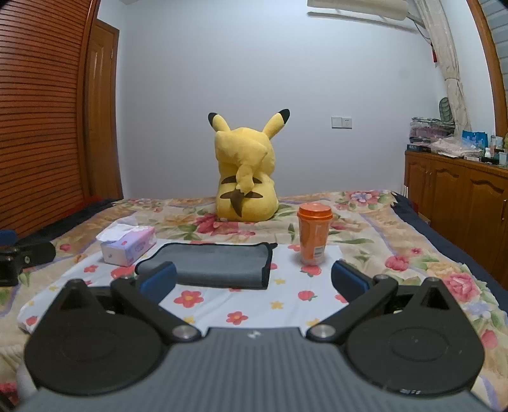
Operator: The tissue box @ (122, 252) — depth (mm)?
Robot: 510mm, roughly.
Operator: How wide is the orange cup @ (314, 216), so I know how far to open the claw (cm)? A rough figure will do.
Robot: About 7cm.
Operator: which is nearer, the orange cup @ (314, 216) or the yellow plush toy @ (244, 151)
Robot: The orange cup is the nearer one.
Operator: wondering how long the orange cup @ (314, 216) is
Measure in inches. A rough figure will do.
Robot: It comes to about 6in.
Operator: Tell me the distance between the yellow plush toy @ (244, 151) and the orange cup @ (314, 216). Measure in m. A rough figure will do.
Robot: Somewhere around 0.41m.
